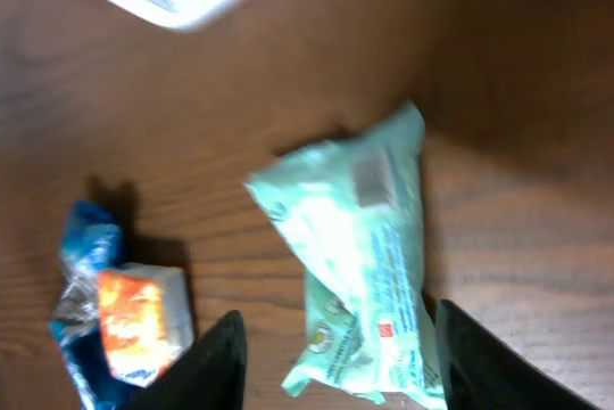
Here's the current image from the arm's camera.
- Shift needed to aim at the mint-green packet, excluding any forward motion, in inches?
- 0.1 inches to the right and 0.5 inches up.
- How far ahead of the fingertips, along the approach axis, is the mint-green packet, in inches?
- About 2.4 inches.
